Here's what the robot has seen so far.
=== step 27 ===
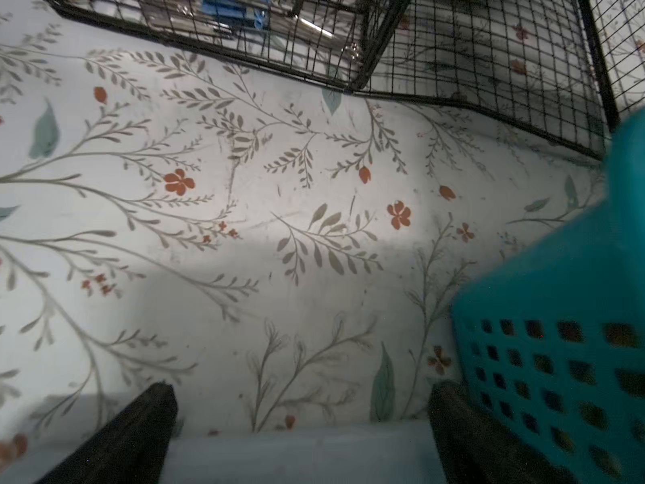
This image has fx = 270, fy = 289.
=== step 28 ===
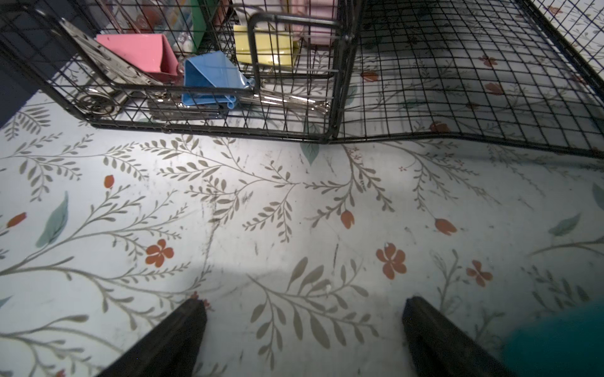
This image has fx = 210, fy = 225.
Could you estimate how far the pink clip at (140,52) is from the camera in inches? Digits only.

5.8

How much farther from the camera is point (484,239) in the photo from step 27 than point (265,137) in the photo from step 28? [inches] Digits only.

1.1

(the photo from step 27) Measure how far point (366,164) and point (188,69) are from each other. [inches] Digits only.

4.8

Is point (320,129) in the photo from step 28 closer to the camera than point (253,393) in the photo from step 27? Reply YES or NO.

NO

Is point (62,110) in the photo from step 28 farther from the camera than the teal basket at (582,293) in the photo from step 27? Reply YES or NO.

YES

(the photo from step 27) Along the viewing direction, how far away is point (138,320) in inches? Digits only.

4.7

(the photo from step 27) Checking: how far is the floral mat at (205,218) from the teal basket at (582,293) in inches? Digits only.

5.8

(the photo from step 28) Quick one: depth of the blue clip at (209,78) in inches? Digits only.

4.9

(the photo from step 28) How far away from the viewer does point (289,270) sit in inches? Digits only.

4.5

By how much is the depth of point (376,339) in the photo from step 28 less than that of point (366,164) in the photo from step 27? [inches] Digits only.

2.9

